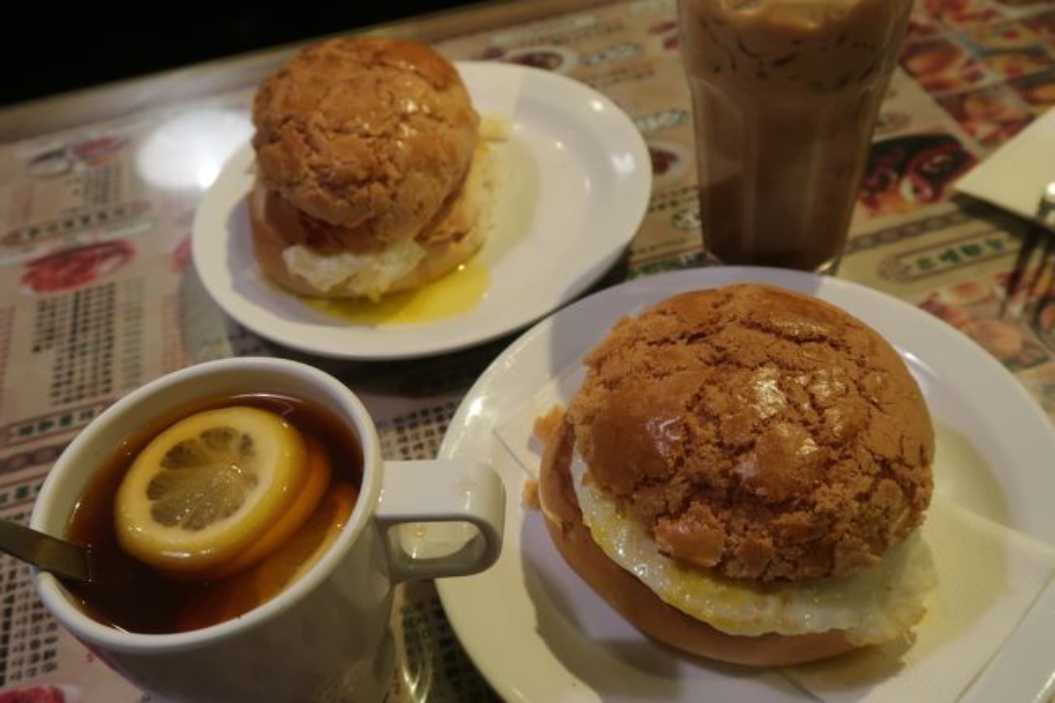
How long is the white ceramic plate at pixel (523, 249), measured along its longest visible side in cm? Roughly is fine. The true length of the white ceramic plate at pixel (523, 249), not its pixel size, is 17 centimetres.
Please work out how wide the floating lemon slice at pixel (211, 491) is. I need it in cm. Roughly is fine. In reality, the floating lemon slice at pixel (211, 491) is 5 centimetres wide.
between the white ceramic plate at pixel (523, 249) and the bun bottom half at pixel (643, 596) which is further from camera Measured from the camera, the farther of the white ceramic plate at pixel (523, 249) and the bun bottom half at pixel (643, 596) is the white ceramic plate.
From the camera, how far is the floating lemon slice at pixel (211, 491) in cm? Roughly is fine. Seen from the camera, the floating lemon slice at pixel (211, 491) lies at a depth of 33 centimetres.
